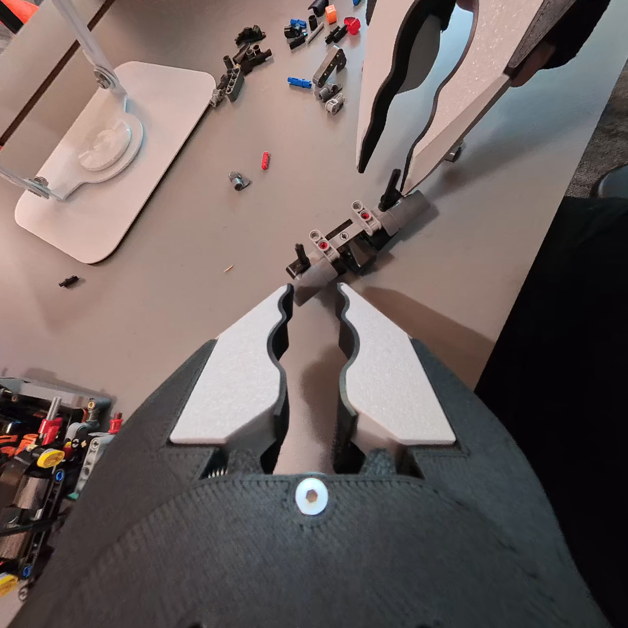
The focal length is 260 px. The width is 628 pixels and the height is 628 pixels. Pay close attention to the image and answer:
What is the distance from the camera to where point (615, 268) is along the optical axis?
145mm

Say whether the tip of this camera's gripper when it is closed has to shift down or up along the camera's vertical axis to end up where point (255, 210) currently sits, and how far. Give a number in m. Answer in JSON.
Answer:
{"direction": "up", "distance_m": 0.070}

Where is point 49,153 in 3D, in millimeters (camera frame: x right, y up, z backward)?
(-307, 187, -306)

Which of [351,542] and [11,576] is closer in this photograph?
[351,542]

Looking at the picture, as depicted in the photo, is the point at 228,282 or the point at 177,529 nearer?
the point at 177,529

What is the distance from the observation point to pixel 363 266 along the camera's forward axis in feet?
0.543

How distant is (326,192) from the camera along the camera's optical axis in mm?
205

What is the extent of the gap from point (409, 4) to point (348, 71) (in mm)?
131

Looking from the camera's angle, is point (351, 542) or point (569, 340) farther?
point (569, 340)

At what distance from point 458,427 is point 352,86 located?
0.902 ft

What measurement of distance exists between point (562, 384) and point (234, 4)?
0.470 meters

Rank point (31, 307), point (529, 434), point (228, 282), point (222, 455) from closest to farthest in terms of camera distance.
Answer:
point (222, 455), point (529, 434), point (228, 282), point (31, 307)

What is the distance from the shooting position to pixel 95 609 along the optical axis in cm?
3.7

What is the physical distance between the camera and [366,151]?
0.539 feet

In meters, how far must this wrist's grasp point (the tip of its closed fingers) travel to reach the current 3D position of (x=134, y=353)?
0.160

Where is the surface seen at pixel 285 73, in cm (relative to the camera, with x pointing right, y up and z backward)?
(-2.7, 22.7, -24.9)

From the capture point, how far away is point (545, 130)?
17.6 cm

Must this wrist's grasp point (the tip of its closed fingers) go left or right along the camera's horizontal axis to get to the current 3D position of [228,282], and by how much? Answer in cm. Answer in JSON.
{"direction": "left", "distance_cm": 6.6}

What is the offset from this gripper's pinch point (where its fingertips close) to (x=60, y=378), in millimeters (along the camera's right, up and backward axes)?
(-211, -69, -68)

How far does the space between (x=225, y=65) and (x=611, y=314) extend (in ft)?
1.251

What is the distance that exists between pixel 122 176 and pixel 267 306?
0.859 feet

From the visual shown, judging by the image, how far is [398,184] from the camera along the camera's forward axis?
0.633 ft

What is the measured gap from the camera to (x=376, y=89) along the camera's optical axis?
0.142 m

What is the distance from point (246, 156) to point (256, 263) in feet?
0.347

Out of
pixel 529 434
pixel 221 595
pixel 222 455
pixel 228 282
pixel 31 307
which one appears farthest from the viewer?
pixel 31 307

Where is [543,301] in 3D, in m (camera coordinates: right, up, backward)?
(0.131, 0.007, -0.151)

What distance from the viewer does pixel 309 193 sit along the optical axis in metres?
0.208
